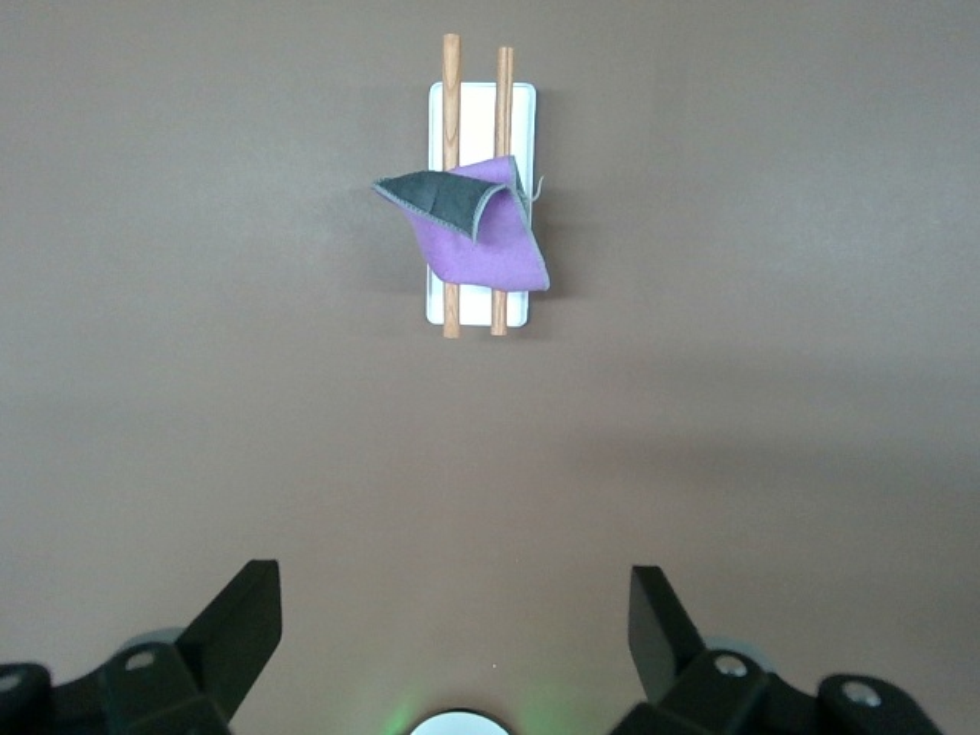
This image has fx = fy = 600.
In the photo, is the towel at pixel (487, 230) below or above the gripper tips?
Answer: In the photo, the towel at pixel (487, 230) is above the gripper tips.
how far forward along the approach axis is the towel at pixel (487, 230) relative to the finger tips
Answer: 33.7 centimetres ahead.
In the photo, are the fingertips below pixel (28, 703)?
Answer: No.
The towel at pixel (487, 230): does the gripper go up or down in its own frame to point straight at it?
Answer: Move up.
